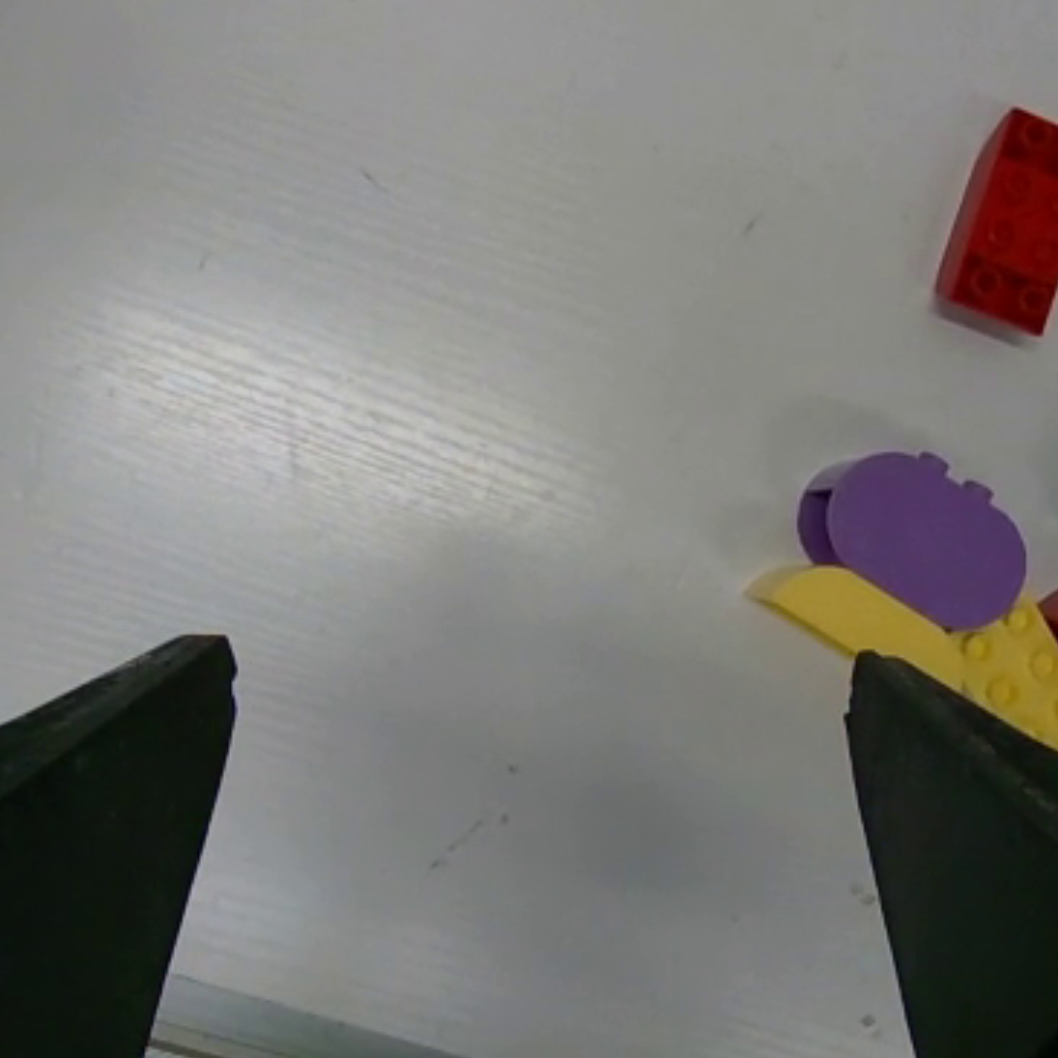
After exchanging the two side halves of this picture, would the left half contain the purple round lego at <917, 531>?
yes
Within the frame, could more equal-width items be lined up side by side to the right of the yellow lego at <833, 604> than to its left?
no
